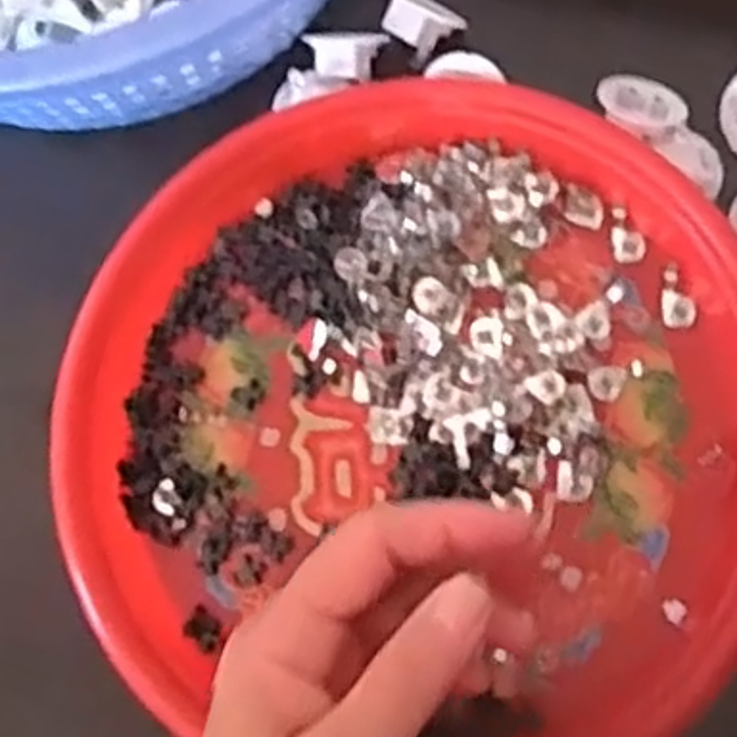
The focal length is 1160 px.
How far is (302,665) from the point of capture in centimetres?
30.6

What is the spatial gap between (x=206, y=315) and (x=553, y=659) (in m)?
0.168

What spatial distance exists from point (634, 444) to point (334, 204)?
138 millimetres

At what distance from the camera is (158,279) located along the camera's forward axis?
41.4 centimetres

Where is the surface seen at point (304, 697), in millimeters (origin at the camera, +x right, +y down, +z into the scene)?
(-16, 83, 304)

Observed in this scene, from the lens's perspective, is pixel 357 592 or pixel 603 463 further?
pixel 603 463

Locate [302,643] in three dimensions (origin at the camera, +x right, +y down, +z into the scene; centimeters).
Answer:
(-1.7, 7.0, 30.7)

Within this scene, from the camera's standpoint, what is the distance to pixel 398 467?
15.74 inches

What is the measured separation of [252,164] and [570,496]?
0.535 ft

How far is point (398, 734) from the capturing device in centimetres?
29.2

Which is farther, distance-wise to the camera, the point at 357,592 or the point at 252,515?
the point at 252,515

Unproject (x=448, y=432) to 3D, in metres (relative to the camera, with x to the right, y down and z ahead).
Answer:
(0.027, 0.022, 0.400)

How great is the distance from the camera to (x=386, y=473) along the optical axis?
400 millimetres

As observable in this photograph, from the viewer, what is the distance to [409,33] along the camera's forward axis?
0.431m

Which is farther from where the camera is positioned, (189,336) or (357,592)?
(189,336)

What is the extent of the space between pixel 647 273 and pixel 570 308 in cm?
3.0

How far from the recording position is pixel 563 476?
0.394 metres

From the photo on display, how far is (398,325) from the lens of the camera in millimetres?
409

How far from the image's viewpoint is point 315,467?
40.4cm

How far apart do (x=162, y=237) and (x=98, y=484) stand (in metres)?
0.087

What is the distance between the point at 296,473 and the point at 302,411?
0.021 meters
